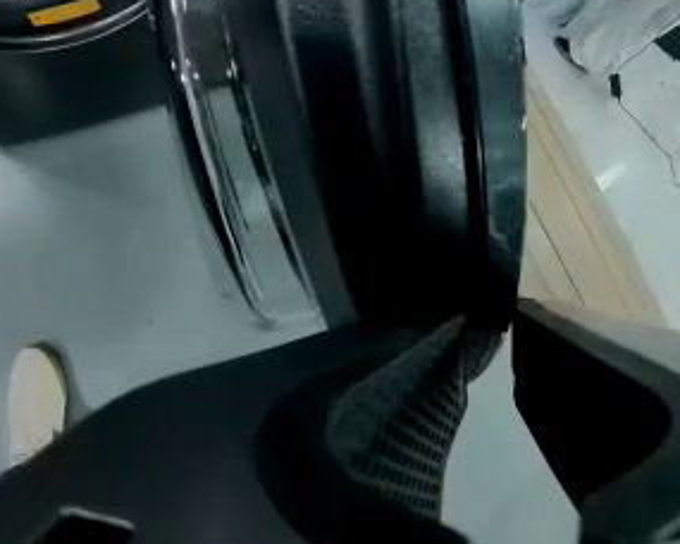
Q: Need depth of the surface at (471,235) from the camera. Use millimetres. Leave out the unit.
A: 88
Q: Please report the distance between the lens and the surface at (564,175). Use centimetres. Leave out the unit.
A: 99.3
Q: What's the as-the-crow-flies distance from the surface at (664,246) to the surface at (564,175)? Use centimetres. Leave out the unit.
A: 72.3
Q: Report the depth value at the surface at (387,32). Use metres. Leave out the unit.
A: 0.067
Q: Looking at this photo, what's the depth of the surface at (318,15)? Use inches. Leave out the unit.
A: 2.8
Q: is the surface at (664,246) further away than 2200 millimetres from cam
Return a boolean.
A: False
